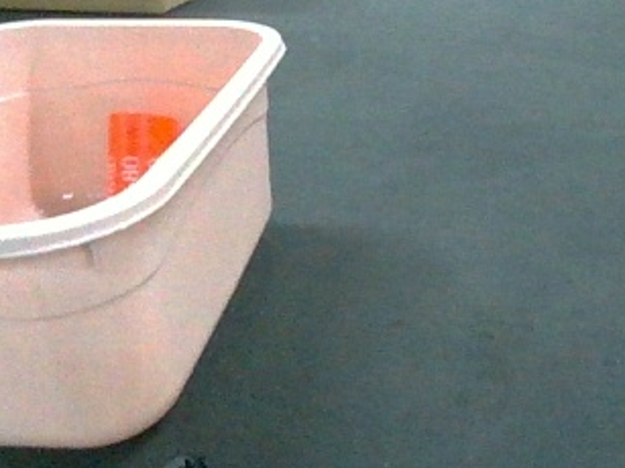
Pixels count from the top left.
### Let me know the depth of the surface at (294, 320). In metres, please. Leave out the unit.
0.545

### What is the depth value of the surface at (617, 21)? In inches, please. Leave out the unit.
48.1

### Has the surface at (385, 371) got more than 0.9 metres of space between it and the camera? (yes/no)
no

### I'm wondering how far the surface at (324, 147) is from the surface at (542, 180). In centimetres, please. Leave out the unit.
22.2

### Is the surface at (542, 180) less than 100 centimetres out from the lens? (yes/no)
yes

